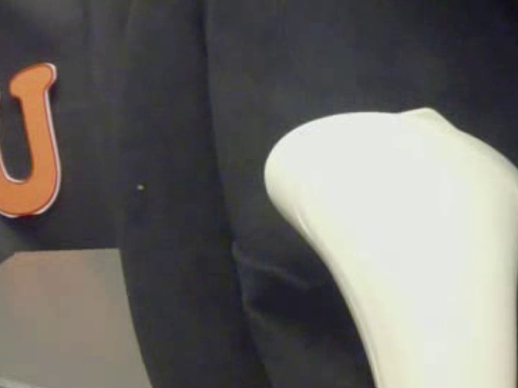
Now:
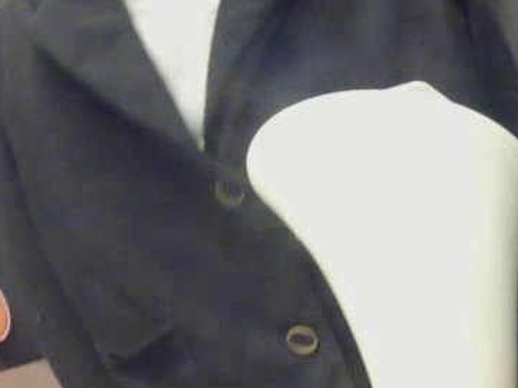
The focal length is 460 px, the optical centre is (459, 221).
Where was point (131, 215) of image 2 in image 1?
[414, 53]
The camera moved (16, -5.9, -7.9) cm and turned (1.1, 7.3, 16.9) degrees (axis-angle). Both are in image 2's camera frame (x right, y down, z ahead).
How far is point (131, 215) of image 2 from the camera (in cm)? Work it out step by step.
Match in image 1: (414, 53)
Lens distortion: too large to triangulate
Depth ~ 25.2 cm
